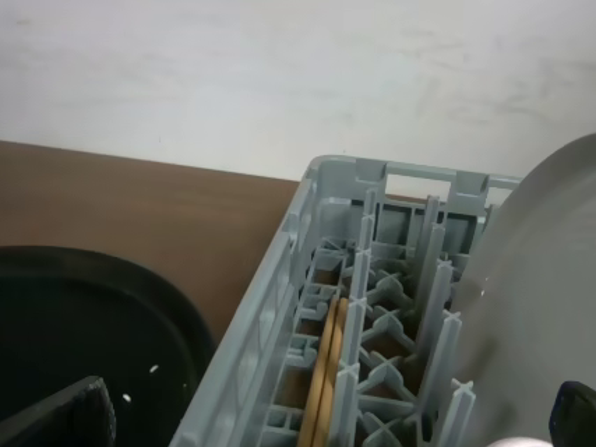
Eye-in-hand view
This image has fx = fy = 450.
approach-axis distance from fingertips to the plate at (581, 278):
140 millimeters
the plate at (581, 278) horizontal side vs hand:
Right
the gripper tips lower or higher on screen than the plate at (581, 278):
Lower
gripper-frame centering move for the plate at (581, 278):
Right: 136 millimeters and down: 50 millimeters
